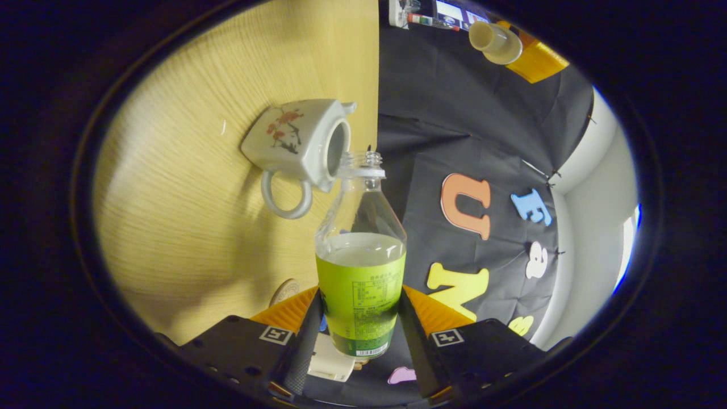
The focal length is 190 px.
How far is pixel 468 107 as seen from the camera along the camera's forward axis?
682mm

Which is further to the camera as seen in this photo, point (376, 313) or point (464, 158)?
point (464, 158)

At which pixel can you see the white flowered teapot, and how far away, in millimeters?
(295, 142), 83 millimeters

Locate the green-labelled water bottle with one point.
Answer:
[360, 284]

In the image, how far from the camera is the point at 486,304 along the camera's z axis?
22.30 inches

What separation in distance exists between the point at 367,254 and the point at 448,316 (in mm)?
66

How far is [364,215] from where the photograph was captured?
0.102 m

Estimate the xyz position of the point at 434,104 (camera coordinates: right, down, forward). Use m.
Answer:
(0.363, -0.610, 0.735)

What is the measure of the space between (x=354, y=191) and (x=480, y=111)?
102.7cm

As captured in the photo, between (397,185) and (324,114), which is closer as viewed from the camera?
(324,114)

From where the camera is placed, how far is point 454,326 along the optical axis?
6.9 centimetres

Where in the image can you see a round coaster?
[287, 291]

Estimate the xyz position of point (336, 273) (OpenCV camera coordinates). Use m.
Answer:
(-0.016, 0.041, 0.096)

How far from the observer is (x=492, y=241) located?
675mm

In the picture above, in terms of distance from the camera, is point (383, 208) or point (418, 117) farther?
point (418, 117)

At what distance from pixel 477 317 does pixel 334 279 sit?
839 mm

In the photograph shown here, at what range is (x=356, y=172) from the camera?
0.339 ft

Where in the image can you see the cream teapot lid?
(494,42)

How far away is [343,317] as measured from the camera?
101 mm

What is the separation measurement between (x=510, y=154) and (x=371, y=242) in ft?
4.387

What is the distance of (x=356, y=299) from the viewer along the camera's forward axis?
9.6cm
